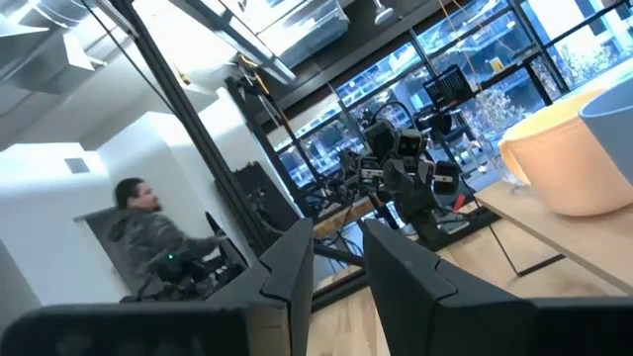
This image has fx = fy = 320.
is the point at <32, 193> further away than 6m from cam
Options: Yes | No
No
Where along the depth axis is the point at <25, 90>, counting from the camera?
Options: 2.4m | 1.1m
2.4m
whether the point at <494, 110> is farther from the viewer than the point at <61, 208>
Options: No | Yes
Yes
